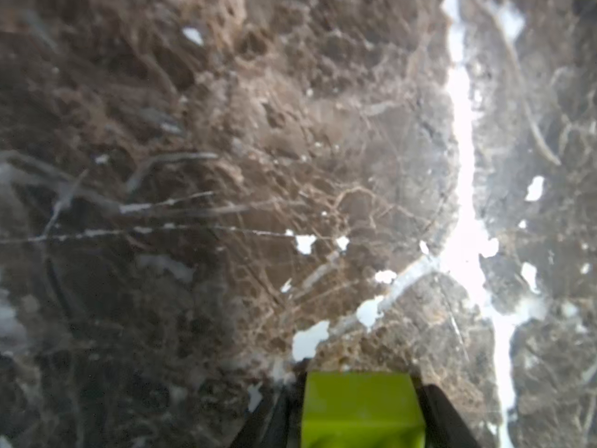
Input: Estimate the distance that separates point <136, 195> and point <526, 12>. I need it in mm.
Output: 112 millimetres
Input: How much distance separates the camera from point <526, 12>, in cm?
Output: 7.2 centimetres
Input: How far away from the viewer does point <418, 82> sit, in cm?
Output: 7.8 centimetres
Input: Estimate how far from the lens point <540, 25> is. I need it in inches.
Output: 2.8 inches
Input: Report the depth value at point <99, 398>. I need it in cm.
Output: 10.7 centimetres
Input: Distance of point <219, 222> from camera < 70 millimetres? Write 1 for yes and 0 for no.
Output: 0
